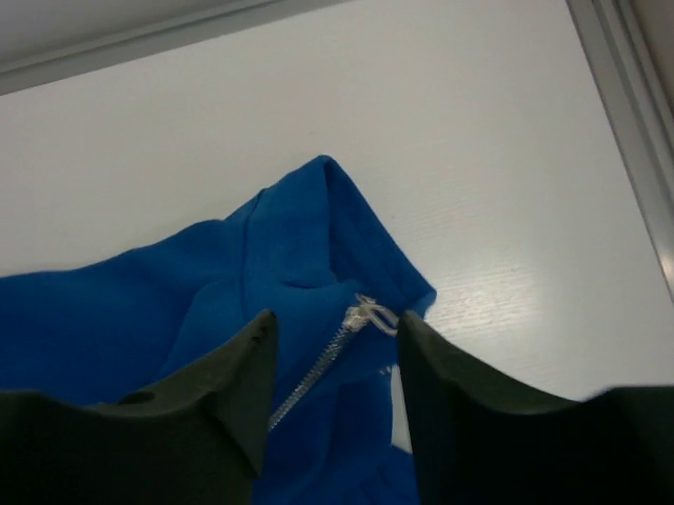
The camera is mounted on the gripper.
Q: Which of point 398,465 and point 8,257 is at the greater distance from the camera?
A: Point 8,257.
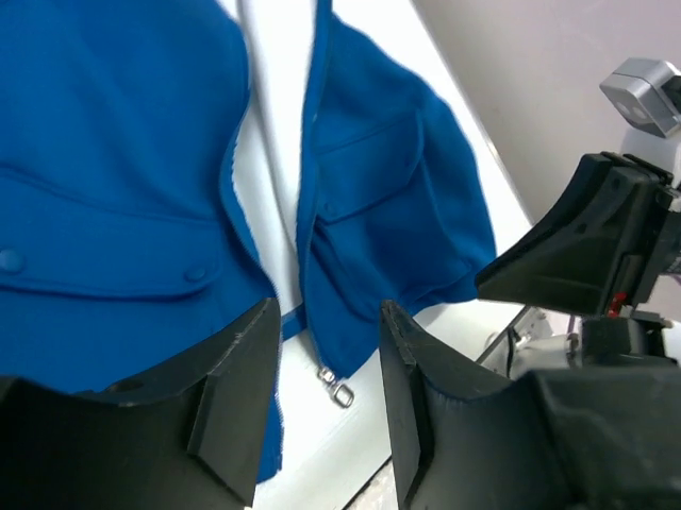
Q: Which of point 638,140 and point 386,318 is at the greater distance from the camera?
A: Point 638,140.
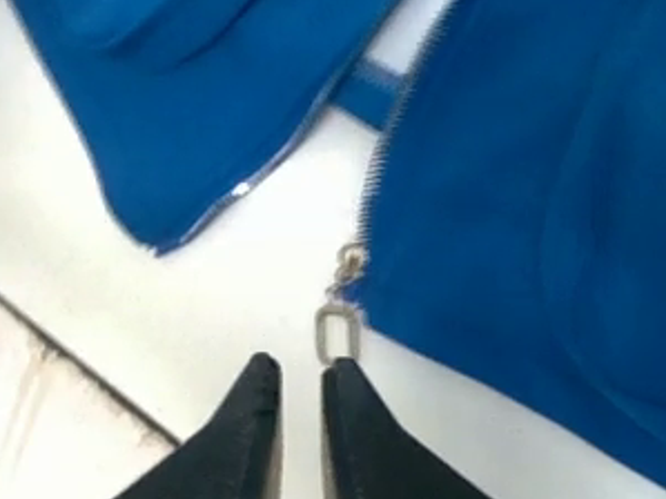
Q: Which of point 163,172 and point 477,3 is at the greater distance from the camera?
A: Point 163,172.
